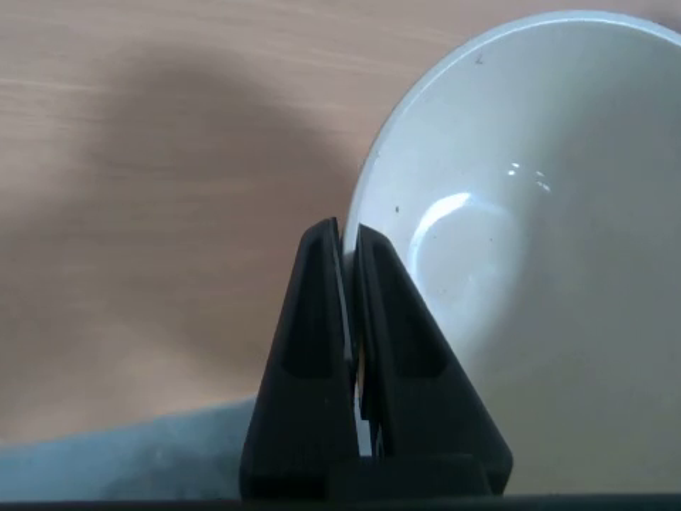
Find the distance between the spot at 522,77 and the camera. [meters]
~0.14m

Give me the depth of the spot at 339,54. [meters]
~0.31m

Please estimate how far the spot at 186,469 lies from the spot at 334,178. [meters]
~0.16m

